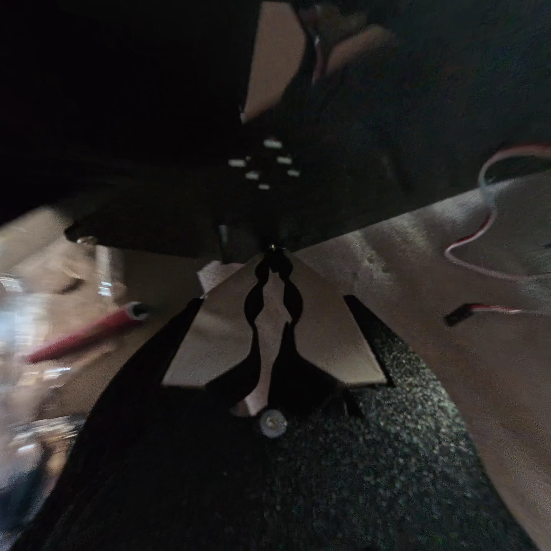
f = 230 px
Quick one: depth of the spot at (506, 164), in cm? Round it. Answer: 9 cm
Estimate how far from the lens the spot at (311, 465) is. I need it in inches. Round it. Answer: 2 in
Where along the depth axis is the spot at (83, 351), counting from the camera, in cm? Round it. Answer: 24 cm
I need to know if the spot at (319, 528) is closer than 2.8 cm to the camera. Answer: no
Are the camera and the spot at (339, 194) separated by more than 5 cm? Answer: yes
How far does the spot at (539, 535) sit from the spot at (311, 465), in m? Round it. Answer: 0.14 m
